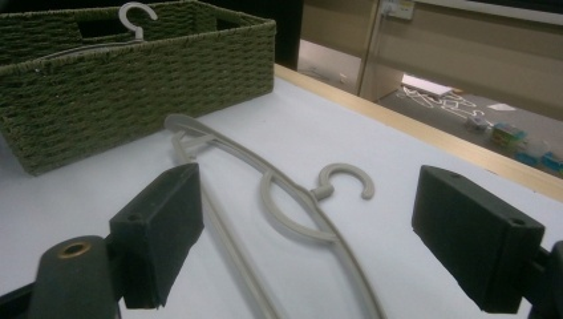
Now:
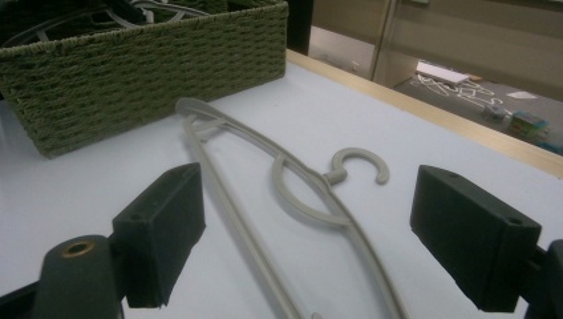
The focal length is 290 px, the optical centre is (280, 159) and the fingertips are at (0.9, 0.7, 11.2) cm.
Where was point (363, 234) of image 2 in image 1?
[349, 250]
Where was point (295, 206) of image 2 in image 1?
[282, 222]
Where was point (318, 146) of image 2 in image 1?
[305, 162]
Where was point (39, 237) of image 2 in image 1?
[27, 248]
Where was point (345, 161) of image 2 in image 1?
[332, 177]
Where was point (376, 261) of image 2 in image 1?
[361, 276]
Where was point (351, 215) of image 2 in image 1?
[337, 231]
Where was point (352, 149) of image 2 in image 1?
[339, 165]
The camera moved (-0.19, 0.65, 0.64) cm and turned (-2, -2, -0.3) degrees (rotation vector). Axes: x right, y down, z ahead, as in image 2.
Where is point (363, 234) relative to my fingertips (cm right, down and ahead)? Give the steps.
Same point in image 1: (349, 250)
Lens distortion: small
With the camera's turn undone = (349, 250) rotated by (2, 2, 0.3) degrees = (359, 240)
Disparity in y = 240 - 234 = 6 px, too small to triangulate
Estimated depth ≈ 24.6 cm
Right of the camera = (x - centre x) × depth / focal length = (363 - 280) × 24.6 / 290 = 7.0 cm
Down from the camera = (y - centre y) × depth / focal length = (234 - 159) × 24.6 / 290 = 6.4 cm
From the fingertips = (right, down, depth) - fingertips = (7.0, 6.4, 24.6) - (0.9, 0.7, 11.2) = (6.1, 5.7, 13.4) cm
Would closing now pinch that exact spot? no
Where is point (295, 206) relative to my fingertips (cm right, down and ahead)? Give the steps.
Same point in image 1: (282, 222)
Lens distortion: small
With the camera's turn undone = (282, 222) rotated by (2, 2, 0.3) degrees = (292, 212)
Disparity in y = 212 - 206 = 6 px, too small to triangulate
Estimated depth ≈ 27.0 cm
Right of the camera = (x - centre x) × depth / focal length = (295 - 280) × 27.0 / 290 = 1.4 cm
Down from the camera = (y - centre y) × depth / focal length = (206 - 159) × 27.0 / 290 = 4.4 cm
From the fingertips = (right, down, depth) - fingertips = (1.4, 4.4, 27.0) - (0.9, 0.7, 11.2) = (0.5, 3.7, 15.8) cm
Would closing now pinch that exact spot? no
